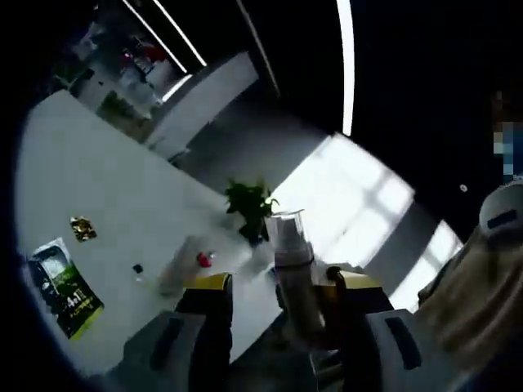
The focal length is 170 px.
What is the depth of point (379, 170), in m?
2.395
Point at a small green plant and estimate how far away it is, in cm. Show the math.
Location: (251, 202)
Opposite edges: (226, 212), (271, 210)
Size in the image = √((271 − 226)² + (212 − 210)²) = 45 px
Actual size ≈ 29.2 cm
Distance = focal length × actual size ÷ size in the image = 170 × 29.2 ÷ 45 = 110.3 cm
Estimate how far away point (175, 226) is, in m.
0.571
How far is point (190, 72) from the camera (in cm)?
379.5
